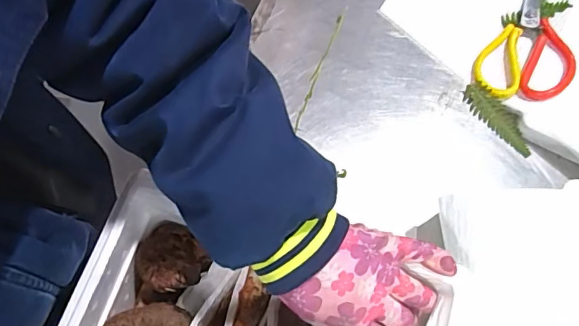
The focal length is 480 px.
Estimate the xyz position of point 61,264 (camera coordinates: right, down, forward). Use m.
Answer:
(-0.162, 0.072, 0.340)

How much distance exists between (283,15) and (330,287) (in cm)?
39.9

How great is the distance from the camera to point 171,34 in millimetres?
282

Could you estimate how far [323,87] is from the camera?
58.3 centimetres

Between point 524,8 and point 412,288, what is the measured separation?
0.442 m

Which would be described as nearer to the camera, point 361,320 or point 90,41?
point 90,41

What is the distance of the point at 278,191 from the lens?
11.58 inches

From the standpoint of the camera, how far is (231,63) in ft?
0.999

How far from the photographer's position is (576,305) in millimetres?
398

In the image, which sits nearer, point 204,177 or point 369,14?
point 204,177

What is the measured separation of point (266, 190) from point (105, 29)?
12.9 cm

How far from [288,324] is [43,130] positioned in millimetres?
261

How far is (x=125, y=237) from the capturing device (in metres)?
0.397

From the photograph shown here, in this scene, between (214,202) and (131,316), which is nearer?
(214,202)

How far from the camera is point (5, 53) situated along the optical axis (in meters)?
0.207

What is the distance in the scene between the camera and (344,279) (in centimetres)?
33.5

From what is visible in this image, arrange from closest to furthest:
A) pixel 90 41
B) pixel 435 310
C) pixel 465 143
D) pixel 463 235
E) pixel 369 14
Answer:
1. pixel 90 41
2. pixel 435 310
3. pixel 463 235
4. pixel 465 143
5. pixel 369 14

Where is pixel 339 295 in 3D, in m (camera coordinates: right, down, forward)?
(0.036, 0.094, 0.335)

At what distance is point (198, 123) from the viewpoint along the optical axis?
0.960 ft

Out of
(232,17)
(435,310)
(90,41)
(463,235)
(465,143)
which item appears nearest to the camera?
(90,41)

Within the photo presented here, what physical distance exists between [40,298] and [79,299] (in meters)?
0.040

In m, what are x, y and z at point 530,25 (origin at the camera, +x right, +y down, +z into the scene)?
(0.294, -0.166, 0.598)

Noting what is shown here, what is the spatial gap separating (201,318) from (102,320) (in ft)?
0.266
